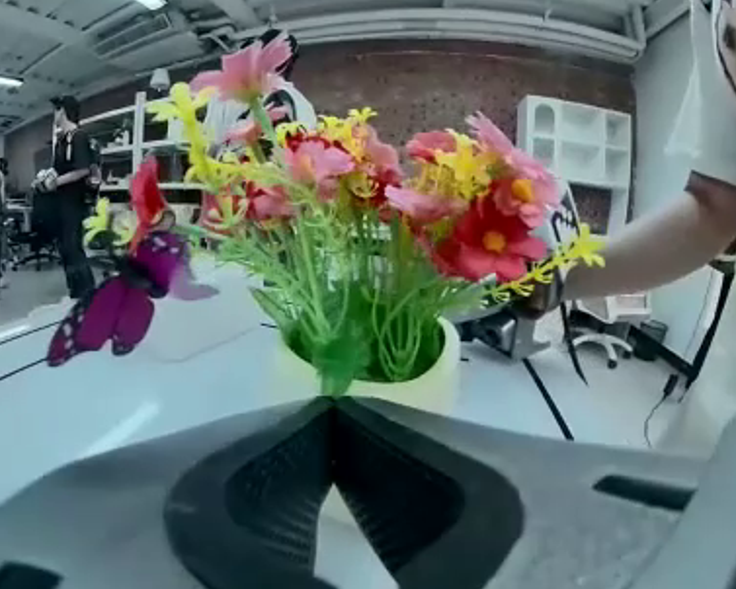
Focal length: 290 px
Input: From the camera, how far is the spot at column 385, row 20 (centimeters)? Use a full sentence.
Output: Relative to the camera, the spot at column 385, row 20 sits at a depth of 194.3cm.
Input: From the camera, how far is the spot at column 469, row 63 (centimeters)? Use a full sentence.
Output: Relative to the camera, the spot at column 469, row 63 sits at a depth of 225.2cm.
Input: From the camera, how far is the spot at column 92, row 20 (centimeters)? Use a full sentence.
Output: Relative to the camera, the spot at column 92, row 20 sits at a depth of 151.3cm.
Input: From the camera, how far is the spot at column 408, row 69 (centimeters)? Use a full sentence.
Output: Relative to the camera, the spot at column 408, row 69 sits at a depth of 234.0cm.
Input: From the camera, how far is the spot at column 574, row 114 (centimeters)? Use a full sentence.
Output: Relative to the camera, the spot at column 574, row 114 sits at a depth of 205.9cm.
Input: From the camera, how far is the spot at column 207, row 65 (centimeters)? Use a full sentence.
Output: Relative to the camera, the spot at column 207, row 65 sits at a depth of 247.3cm.
